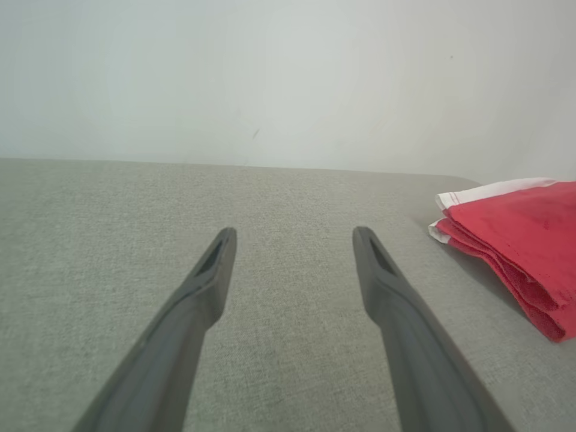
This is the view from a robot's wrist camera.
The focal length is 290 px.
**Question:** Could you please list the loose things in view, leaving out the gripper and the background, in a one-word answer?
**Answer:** Cloth

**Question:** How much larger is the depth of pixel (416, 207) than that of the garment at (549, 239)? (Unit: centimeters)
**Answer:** 11.8 centimetres.

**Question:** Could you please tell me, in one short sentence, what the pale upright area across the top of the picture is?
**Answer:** It is a plain, pale wall.

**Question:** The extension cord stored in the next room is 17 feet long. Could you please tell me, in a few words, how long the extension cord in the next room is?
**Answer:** 17 feet long

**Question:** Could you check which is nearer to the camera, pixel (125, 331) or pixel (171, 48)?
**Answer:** Pixel (125, 331).

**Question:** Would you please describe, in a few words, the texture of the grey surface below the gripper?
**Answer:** Fine and slightly speckled

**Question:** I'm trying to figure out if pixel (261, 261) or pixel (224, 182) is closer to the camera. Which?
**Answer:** Pixel (261, 261).

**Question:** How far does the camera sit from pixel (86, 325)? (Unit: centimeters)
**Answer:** 15.3 centimetres.

